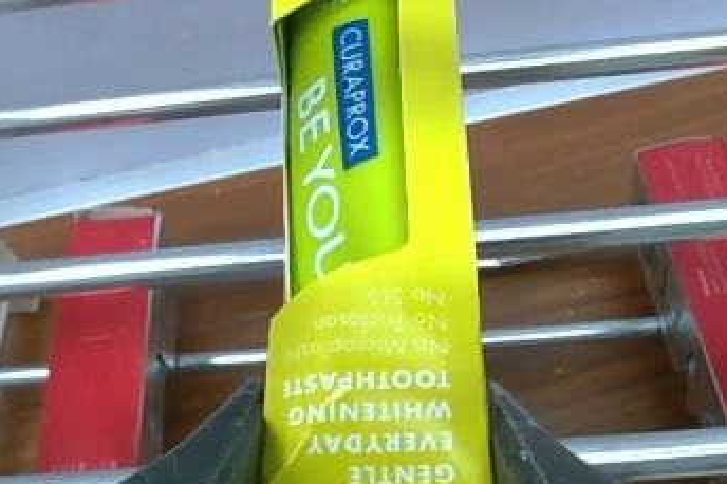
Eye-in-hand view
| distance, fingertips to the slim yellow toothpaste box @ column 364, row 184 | 0.038 meters |
